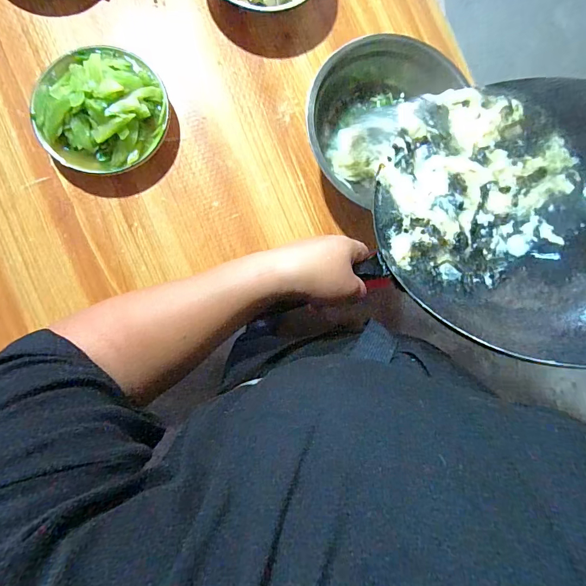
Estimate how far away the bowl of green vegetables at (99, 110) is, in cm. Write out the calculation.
Edges: (29, 110), (170, 110)
Physical span ≈ 18.9 cm
Span in pixels = 170 − 29 = 141 px
Focal length ≈ 380 px
Distance = focal length × physical span / span in pixels = 380 × 18.9 / 141 = 50.9 cm
